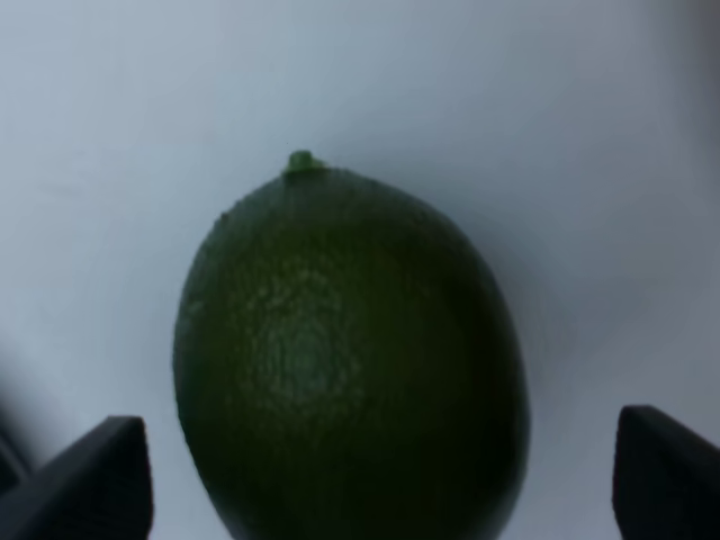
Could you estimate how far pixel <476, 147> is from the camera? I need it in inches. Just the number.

5.9

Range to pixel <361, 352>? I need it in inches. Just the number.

3.8

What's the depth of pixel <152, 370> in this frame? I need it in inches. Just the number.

6.1

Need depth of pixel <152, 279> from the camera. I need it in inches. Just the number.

5.8

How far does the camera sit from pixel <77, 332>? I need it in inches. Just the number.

5.9

